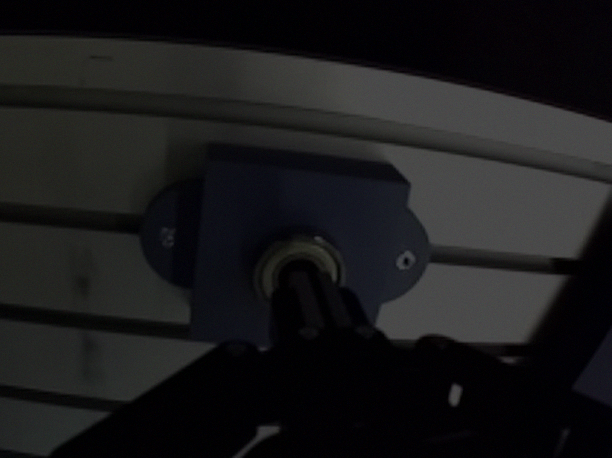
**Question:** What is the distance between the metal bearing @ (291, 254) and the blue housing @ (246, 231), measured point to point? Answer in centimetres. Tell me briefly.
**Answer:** Approximately 1.9 centimeters.

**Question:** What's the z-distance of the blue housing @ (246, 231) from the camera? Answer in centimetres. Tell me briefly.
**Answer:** 20.1 centimeters.

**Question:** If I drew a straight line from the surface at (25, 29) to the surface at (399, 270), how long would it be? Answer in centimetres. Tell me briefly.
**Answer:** About 17.9 centimeters apart.

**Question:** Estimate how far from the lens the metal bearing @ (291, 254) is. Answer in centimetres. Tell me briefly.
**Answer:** Close to 19.7 centimeters.

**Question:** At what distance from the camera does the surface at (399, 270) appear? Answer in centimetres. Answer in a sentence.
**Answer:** I'd say 23.4 centimeters.

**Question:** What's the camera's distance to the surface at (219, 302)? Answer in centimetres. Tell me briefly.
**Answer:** 21.1 centimeters or so.

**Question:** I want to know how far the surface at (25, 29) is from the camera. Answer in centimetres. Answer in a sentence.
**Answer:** The depth is 18.3 centimeters.

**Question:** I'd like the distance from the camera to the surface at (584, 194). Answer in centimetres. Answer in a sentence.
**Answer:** Its depth is about 24.5 centimeters.

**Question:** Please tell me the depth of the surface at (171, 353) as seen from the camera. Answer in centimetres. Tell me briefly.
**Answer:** 24.7 centimeters.

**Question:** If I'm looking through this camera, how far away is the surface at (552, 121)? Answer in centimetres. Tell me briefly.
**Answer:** Roughly 22.8 centimeters.

